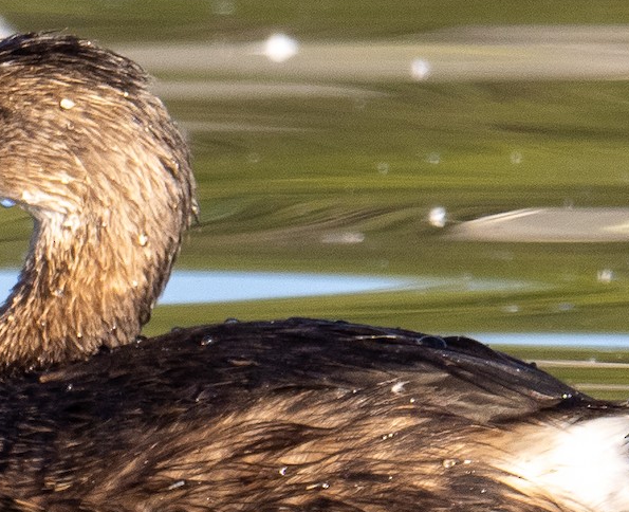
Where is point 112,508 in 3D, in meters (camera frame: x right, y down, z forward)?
(-0.47, 0.59, 7.01)

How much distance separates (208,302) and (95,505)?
2.54m

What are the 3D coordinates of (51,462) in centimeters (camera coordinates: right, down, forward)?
(-62, 49, 712)

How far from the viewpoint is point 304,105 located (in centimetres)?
1195

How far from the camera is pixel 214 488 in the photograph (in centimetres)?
693

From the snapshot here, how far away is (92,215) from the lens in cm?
784

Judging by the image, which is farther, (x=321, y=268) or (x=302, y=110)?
(x=302, y=110)

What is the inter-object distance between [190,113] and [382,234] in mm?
1697

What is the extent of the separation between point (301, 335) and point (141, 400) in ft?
1.33

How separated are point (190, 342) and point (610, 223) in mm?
3582

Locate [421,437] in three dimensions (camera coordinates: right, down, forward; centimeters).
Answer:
(24, 41, 683)

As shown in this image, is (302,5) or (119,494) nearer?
(119,494)

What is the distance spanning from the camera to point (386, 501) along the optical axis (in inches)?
269

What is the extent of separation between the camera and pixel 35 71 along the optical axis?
795 cm

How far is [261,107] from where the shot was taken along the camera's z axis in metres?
11.9

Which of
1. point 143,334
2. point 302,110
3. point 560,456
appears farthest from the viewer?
point 302,110

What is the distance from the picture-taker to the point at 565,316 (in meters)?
9.20

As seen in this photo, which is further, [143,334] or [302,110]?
[302,110]

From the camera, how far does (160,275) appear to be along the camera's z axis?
7825 millimetres

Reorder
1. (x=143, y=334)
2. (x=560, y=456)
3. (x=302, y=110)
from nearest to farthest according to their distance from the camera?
(x=560, y=456) → (x=143, y=334) → (x=302, y=110)

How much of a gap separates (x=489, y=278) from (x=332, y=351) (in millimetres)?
2822

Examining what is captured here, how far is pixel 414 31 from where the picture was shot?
13.0 meters

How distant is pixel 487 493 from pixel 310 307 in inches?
104
